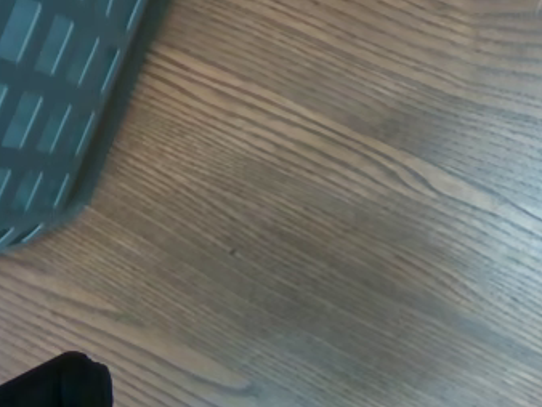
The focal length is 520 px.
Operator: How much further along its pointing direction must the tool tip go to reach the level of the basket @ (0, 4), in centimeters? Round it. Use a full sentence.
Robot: The remaining forward travel before the fingers are even with the basket @ (0, 4) is 13 centimeters.
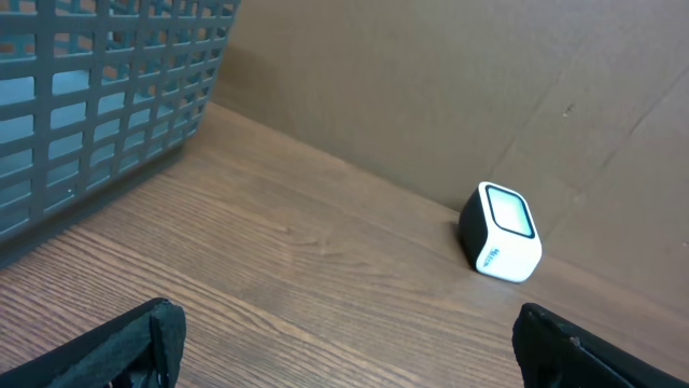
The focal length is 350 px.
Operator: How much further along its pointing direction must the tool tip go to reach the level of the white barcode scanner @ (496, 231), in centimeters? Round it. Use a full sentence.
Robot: The remaining forward travel before the fingers are even with the white barcode scanner @ (496, 231) is 33 centimeters.
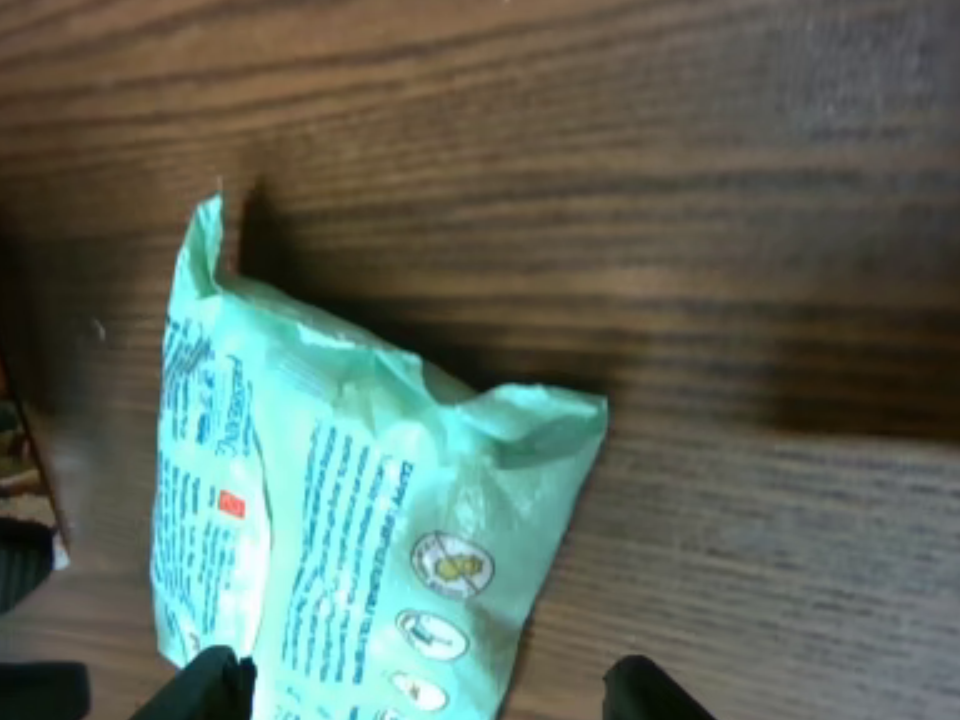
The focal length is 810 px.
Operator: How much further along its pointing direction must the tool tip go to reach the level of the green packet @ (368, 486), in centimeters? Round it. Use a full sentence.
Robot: The remaining forward travel before the fingers are even with the green packet @ (368, 486) is 3 centimeters.
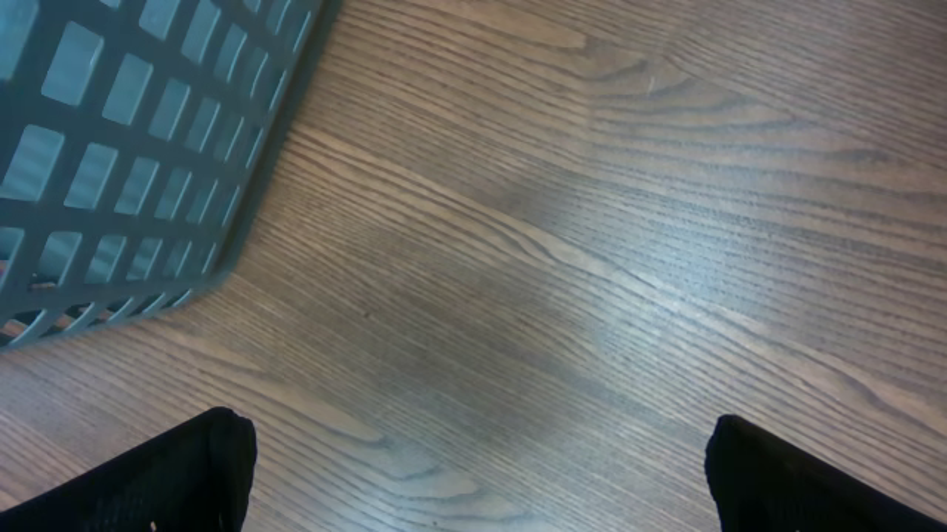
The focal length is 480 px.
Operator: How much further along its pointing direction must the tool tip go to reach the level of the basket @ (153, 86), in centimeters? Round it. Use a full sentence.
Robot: The remaining forward travel before the fingers are even with the basket @ (153, 86) is 13 centimeters.
